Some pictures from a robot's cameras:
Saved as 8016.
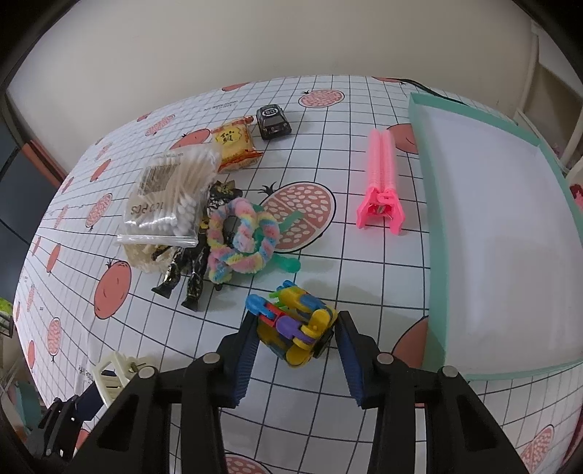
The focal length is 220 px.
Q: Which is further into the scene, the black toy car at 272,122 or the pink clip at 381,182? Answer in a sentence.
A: The black toy car sits farther back.
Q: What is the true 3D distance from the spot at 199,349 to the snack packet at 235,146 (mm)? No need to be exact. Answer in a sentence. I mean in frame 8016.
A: I get 181 millimeters.
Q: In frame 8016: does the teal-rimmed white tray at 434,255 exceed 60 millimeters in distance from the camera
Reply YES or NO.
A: YES
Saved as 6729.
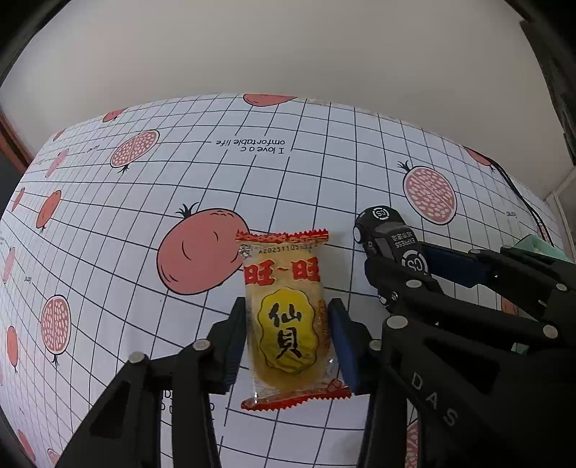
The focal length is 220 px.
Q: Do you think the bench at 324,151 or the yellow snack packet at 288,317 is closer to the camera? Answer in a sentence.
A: The yellow snack packet is in front.
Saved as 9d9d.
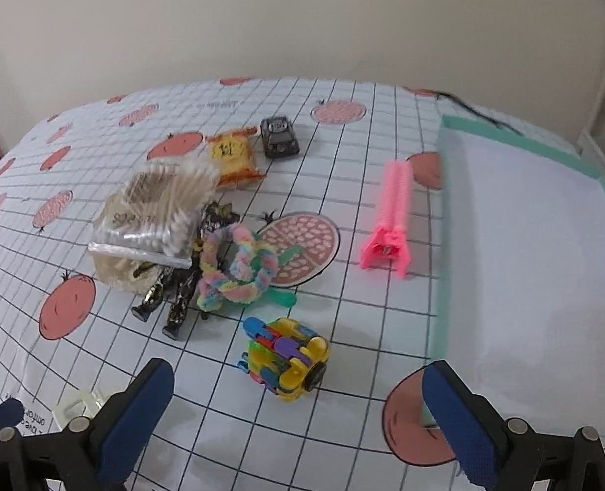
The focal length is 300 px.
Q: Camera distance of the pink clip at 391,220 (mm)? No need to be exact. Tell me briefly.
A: Estimated at 201 millimeters.
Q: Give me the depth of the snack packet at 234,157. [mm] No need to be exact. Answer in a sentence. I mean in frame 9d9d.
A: I'd estimate 255 millimeters.
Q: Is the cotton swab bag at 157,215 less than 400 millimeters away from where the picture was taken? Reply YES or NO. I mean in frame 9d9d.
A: YES
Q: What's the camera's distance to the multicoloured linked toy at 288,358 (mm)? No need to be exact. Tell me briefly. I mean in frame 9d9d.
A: About 134 millimeters.
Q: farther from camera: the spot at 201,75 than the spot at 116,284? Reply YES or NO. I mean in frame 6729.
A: YES
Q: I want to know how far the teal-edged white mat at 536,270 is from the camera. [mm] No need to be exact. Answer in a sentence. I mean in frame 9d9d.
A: I'd estimate 185 millimeters.
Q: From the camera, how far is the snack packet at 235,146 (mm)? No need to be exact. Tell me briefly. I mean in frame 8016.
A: 194 millimeters from the camera.
